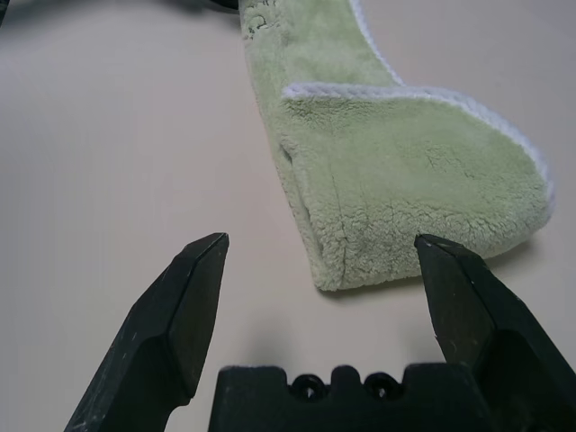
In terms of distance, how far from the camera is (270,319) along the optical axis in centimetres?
18.0

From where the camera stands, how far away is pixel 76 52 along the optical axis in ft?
1.018

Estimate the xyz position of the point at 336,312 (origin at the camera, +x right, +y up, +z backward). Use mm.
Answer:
(27, -49, -185)

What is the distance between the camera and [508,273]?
211mm

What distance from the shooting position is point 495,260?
0.707 ft

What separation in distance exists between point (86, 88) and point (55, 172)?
0.093 meters

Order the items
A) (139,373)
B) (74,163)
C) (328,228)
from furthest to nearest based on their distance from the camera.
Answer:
(74,163) > (328,228) > (139,373)

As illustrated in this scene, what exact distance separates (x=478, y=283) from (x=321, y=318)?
106mm

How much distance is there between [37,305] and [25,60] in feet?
0.776

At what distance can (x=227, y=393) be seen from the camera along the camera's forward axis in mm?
61

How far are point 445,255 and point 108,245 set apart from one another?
0.173 metres

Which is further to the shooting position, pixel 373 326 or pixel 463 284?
pixel 373 326

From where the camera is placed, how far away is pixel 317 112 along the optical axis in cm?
20.5

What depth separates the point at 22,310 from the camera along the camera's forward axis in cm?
17.1

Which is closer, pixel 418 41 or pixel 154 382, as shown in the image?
pixel 154 382

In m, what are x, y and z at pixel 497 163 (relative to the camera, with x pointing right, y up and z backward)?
(0.115, 0.030, -0.190)

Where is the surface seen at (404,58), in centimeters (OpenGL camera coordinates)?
(12.2, 16.2, -35.5)

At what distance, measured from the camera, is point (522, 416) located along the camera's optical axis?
0.235ft

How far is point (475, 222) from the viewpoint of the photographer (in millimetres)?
168

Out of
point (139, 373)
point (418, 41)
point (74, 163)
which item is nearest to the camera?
point (139, 373)

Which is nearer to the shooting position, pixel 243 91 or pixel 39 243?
pixel 39 243

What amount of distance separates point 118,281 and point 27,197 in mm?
87

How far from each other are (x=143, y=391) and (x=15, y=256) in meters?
0.163
